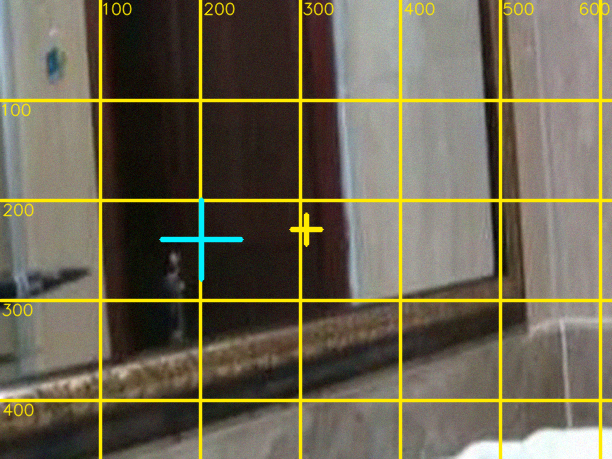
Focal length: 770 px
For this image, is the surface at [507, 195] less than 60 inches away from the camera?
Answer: Yes
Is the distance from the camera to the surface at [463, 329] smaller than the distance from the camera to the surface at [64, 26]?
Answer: Yes
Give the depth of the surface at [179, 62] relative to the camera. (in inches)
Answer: Approximately 67.6 inches
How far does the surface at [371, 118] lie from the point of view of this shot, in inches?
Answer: Approximately 45.4 inches
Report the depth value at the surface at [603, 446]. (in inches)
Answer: Approximately 30.2 inches
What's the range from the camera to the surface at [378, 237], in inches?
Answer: Approximately 45.1 inches
